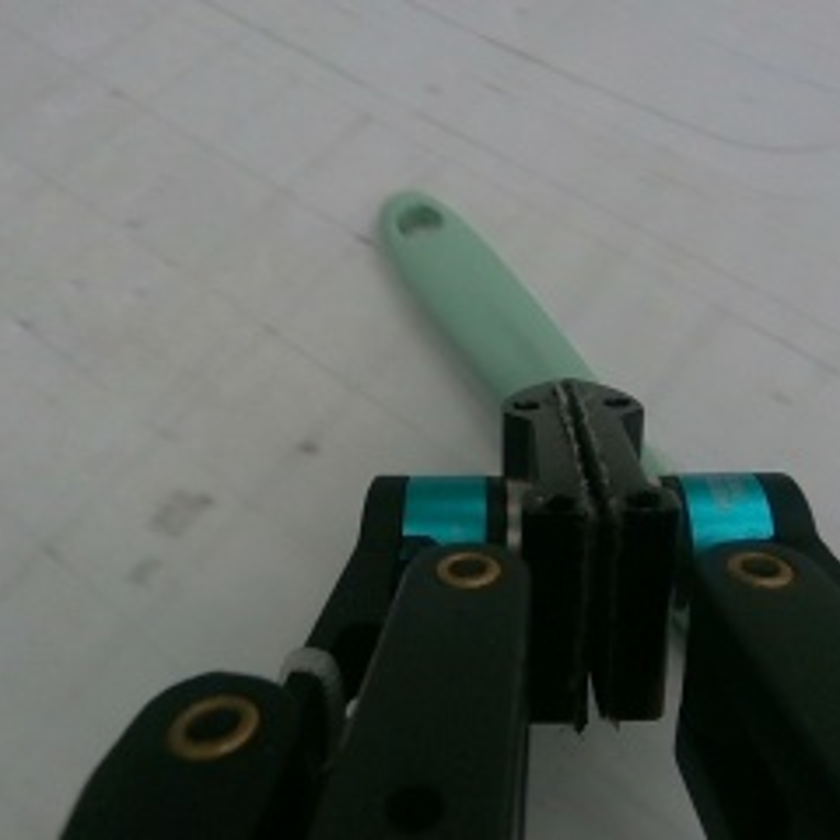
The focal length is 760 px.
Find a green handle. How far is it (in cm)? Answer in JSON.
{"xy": [481, 306], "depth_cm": 12.5}
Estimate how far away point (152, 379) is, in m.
0.122
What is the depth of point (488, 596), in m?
0.064
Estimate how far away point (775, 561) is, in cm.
7.0
